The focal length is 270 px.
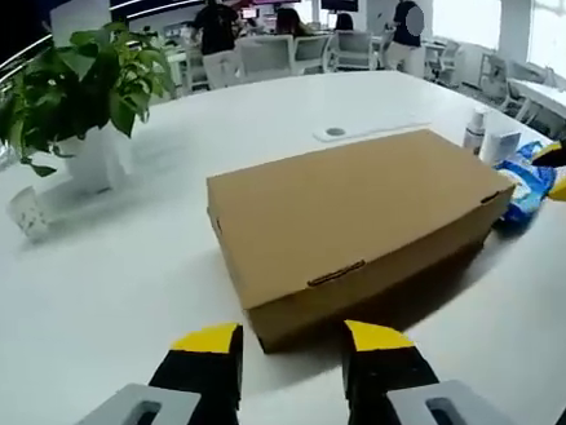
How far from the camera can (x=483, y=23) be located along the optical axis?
119.04 inches

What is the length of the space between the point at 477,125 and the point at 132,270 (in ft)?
1.742

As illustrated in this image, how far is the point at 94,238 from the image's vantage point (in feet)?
1.116

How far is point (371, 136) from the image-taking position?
0.520 meters

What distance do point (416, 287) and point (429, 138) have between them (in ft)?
0.600

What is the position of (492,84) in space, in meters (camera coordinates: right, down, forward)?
(3.684, -2.235, 3.346)

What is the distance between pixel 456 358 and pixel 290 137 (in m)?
0.473

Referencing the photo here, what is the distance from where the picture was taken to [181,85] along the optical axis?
2.879 m

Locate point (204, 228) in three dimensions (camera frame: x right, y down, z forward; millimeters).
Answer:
(-101, 20, 343)

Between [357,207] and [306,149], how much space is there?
0.981 feet

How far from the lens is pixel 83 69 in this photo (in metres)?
0.245

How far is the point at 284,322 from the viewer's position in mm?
175

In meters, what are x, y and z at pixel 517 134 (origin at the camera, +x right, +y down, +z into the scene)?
(0.492, -0.159, 0.398)

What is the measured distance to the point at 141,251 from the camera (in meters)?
0.315

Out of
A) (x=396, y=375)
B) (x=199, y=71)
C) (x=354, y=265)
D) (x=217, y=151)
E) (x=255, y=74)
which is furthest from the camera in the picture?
(x=199, y=71)

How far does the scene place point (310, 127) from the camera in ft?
1.860

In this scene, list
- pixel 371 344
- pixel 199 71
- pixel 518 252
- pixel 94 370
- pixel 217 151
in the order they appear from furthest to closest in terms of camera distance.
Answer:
pixel 199 71 > pixel 217 151 > pixel 518 252 > pixel 94 370 > pixel 371 344

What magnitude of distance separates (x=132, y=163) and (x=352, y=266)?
1.699ft

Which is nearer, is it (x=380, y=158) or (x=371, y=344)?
(x=371, y=344)

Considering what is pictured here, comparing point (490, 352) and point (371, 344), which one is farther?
point (490, 352)

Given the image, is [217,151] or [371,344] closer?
[371,344]

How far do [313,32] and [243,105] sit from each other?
2108mm

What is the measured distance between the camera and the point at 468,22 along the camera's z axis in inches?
129.81
